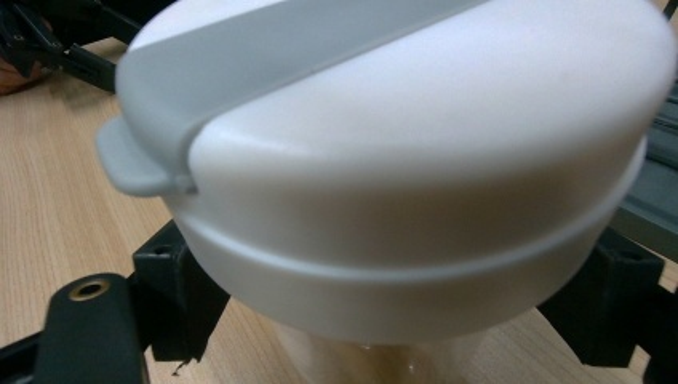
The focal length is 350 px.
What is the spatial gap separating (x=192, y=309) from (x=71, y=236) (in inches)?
6.34

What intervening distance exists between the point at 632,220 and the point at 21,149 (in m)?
0.37

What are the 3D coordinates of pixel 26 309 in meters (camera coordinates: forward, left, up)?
(0.156, 0.140, -0.053)

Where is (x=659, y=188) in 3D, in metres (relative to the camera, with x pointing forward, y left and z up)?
(0.151, -0.140, 0.002)

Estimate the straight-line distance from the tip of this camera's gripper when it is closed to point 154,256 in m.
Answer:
0.06

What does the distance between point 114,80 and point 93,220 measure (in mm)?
149

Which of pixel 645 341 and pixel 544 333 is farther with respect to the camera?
pixel 544 333

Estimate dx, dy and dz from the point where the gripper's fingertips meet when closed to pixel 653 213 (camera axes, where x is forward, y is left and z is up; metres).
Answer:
(0.034, -0.125, -0.003)

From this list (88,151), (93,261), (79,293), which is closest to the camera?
(79,293)

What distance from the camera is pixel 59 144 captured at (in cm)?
24.9

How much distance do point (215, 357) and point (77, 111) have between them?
258mm

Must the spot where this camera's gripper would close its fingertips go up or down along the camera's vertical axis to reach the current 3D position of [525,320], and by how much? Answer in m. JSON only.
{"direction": "down", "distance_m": 0.043}

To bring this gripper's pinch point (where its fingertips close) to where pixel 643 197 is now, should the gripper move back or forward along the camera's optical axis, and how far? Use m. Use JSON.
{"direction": "forward", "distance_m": 0.039}

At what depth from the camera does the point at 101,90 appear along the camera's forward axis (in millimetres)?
305

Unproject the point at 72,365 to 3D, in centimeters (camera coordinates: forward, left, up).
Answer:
(4.8, 3.7, -2.4)

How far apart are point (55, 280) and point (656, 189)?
27.9 cm

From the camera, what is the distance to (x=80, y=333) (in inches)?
2.10

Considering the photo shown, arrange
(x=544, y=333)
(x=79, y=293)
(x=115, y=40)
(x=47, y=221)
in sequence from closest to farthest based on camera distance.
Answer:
(x=79, y=293) < (x=544, y=333) < (x=47, y=221) < (x=115, y=40)

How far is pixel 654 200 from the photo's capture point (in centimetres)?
14.9

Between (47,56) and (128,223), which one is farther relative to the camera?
(47,56)

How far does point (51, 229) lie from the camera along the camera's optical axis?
19.0 centimetres

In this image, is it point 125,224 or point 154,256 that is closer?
point 154,256

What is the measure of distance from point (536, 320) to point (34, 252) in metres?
0.24

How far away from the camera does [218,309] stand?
8.1 cm

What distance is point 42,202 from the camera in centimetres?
20.7

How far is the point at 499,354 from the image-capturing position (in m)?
0.12

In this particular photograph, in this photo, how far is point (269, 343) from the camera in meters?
0.14
